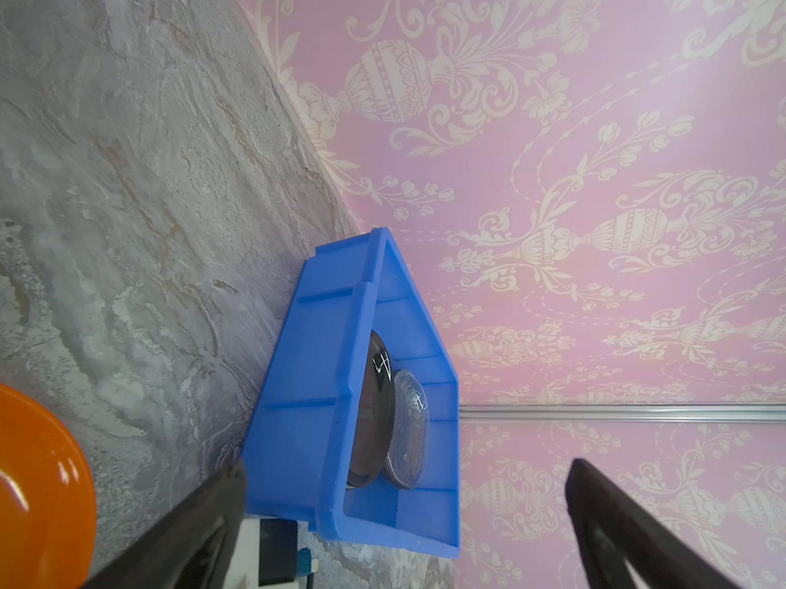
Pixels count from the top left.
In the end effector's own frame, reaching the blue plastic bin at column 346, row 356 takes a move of 0.043 metres left, 0.060 metres down and 0.131 metres forward.
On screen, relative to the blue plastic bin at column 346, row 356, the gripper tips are lower.
